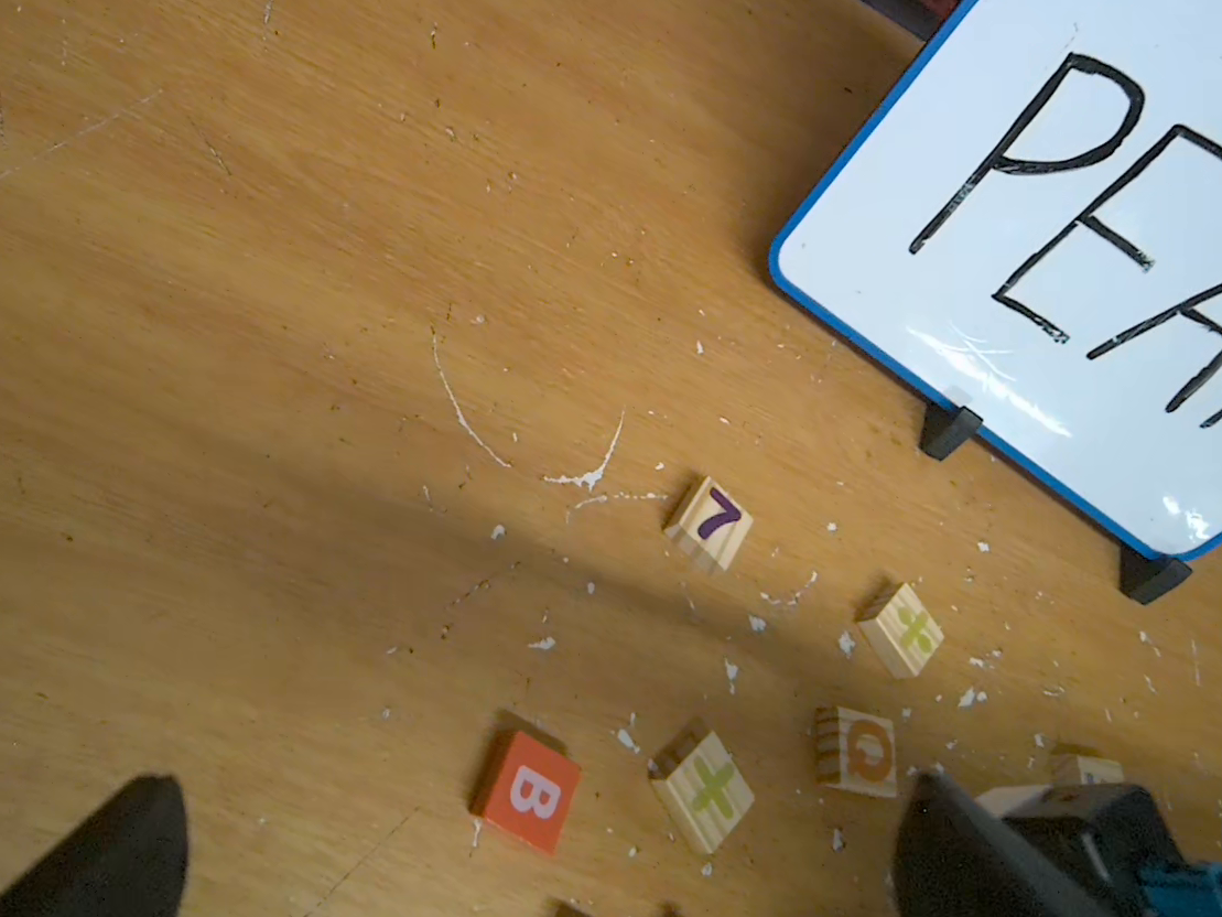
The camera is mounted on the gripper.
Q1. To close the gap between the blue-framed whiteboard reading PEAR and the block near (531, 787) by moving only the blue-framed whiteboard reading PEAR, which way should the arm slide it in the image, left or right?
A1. left

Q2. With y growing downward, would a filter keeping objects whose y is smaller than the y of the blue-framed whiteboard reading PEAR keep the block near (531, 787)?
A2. no

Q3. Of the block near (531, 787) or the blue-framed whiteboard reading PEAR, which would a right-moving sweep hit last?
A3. the blue-framed whiteboard reading PEAR

